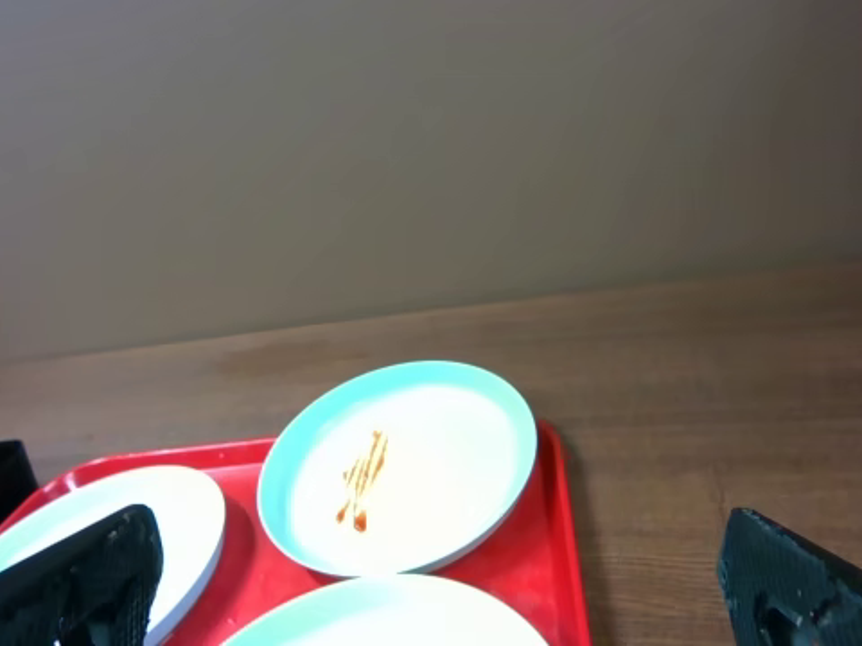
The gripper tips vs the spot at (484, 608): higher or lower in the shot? In the shot, the gripper tips appear higher than the spot at (484, 608).
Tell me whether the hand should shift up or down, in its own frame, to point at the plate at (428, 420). You'd move down.
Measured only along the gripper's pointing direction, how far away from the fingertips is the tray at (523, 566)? Close to 15.8 centimetres.
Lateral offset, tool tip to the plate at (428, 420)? About 1.1 centimetres left, I think.
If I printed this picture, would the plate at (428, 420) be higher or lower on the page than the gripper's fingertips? In the picture, the plate at (428, 420) appears higher than the gripper's fingertips.
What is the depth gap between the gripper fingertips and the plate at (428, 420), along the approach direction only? 29.0 centimetres or so.
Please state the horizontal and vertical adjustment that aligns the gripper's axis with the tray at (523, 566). The gripper should go 4.4 centimetres right and 17.9 centimetres down.
